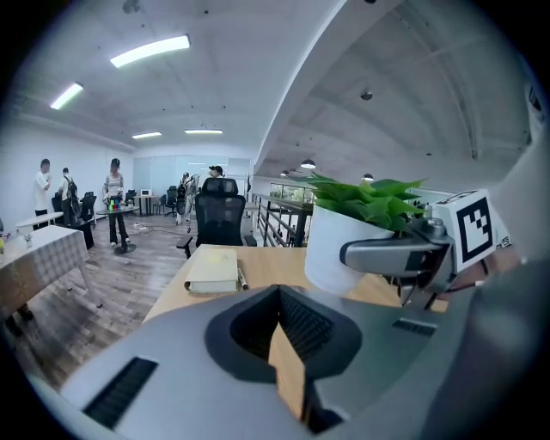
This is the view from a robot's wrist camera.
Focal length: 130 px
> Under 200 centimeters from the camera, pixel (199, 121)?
no
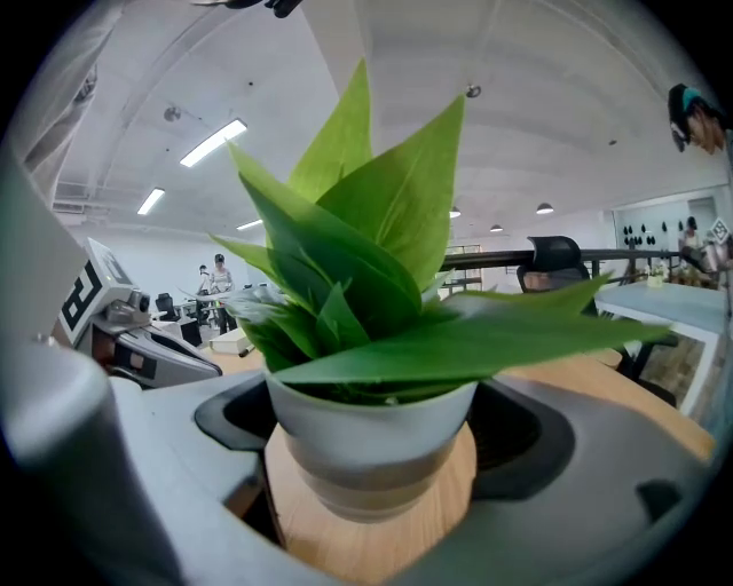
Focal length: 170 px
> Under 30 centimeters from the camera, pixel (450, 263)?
no
